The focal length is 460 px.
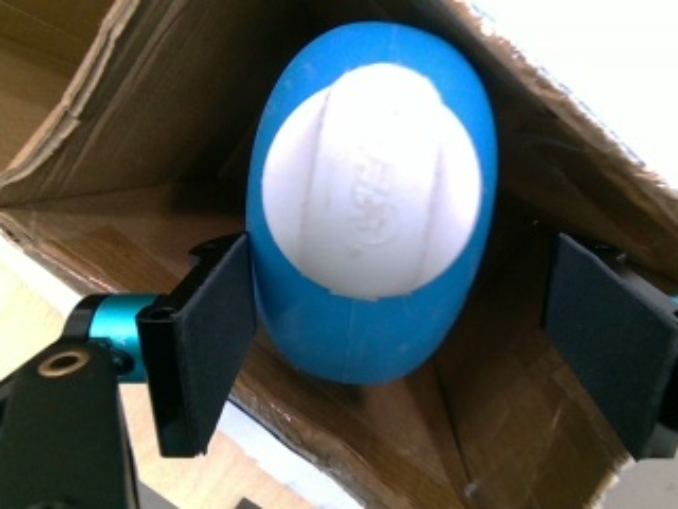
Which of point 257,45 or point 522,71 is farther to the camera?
point 257,45

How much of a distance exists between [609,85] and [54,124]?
0.824ft

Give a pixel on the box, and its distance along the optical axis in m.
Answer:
(70, 138), 0.104 m

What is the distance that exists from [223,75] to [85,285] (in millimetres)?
98

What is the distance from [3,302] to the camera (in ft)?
0.940

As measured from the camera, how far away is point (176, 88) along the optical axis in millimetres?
141

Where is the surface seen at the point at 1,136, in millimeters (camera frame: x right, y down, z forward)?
(-89, -31, 125)

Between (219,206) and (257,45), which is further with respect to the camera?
(219,206)

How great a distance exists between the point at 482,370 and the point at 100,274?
0.505 feet

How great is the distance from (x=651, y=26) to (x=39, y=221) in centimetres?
28.2

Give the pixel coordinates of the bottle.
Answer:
(371, 211)

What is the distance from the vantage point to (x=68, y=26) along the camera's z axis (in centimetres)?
23.1

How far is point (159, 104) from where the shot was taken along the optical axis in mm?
137

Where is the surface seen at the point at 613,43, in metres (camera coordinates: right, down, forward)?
(0.143, -0.110, 0.231)

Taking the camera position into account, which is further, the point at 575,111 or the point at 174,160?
the point at 174,160

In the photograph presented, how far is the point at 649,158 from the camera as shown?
239 mm

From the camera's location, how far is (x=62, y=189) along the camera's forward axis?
121 millimetres

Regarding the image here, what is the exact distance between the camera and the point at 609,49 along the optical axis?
0.232 meters

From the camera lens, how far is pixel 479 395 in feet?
0.606
